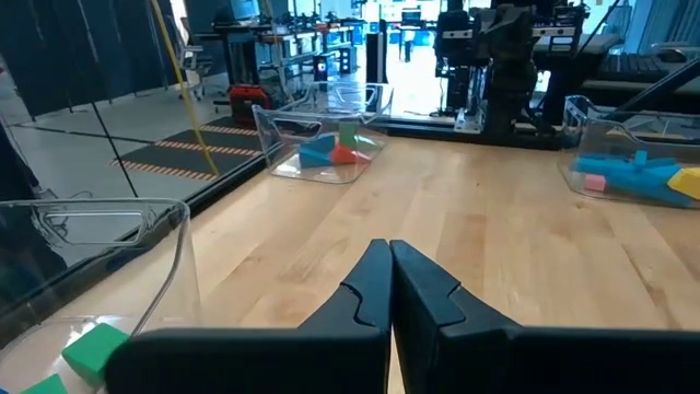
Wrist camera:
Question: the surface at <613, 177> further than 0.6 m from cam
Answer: No.

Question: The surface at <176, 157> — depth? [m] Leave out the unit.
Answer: 3.177

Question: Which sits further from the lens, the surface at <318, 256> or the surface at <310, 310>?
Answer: surface at <318, 256>

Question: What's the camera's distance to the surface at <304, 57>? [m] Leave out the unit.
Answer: 4.489

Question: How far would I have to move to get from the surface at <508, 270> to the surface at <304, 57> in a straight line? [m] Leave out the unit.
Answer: 4.615

